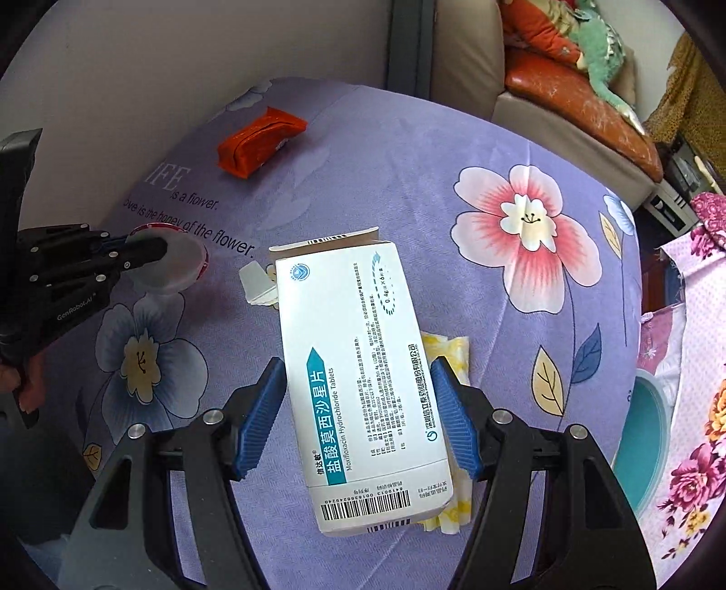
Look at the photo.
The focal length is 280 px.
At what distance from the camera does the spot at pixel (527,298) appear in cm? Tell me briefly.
19.1cm or so.
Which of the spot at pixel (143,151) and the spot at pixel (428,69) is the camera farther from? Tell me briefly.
That would be the spot at pixel (428,69).
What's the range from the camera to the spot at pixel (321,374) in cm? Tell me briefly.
That's 11.2cm.
